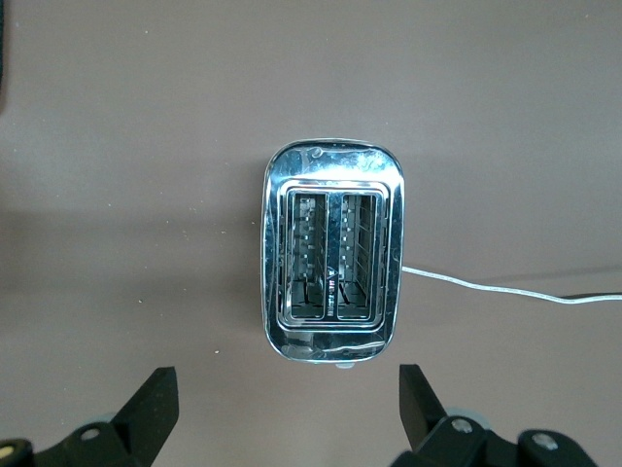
Of the toaster at (x=330, y=258) and pixel (x=189, y=274), nearest the camera position is the toaster at (x=330, y=258).
Pixel (x=584, y=23) is at a depth of 55.5 centimeters.
The z-distance from the camera to pixel (x=591, y=338) is 62.9 centimeters.
The 3D distance between the toaster at (x=330, y=258) and pixel (x=584, y=23) comes to 53.1 centimeters.
The estimated depth of pixel (x=173, y=46) from the camera is 53.7 centimeters.
